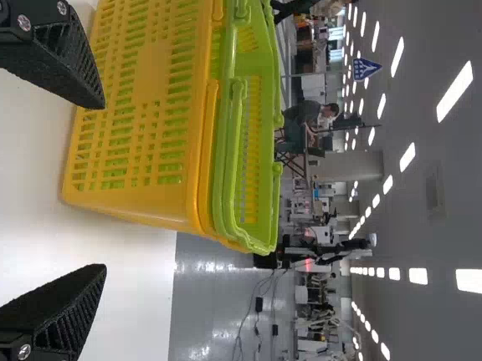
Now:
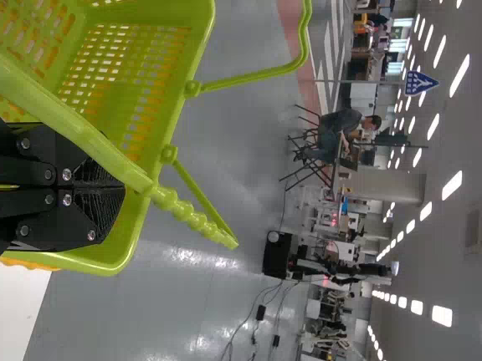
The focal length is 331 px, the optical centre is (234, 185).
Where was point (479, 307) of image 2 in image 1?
[449, 259]
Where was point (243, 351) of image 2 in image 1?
[250, 343]
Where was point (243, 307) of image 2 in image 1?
[243, 302]
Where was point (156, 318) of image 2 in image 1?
[176, 323]
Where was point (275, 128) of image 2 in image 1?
hidden
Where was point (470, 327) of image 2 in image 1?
[444, 280]
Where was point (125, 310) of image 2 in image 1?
hidden
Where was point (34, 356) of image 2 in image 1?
out of view
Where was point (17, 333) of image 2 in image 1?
[165, 312]
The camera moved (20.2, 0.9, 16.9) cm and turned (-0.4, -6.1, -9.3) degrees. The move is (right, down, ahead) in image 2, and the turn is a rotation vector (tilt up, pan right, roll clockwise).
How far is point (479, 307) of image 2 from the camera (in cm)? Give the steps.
Same point in image 1: (449, 259)
Lens distortion: small
Corrected for the turn = (449, 259) rotated by (0.4, 6.1, 9.3) degrees = (486, 302)
Disparity in x = 486 - 479 = 7 px, too small to triangulate
Depth by eye ≈ 416.1 cm
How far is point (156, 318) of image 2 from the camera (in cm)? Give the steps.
Same point in image 1: (176, 323)
Lens distortion: small
Corrected for the turn = (176, 323) rotated by (0.4, 6.1, 9.3) degrees = (191, 310)
Disparity in x = 191 - 156 = 35 px
Pixels from centre = 191 - 234 = -43 px
Depth = (focal length · move right - pixels from centre · move ahead) / disparity = (331 · 20.2 - (-43) · 16.9) / 35 = (6686.2 - (-726.7)) / 35 = 7412.9 / 35 = 211.8 cm
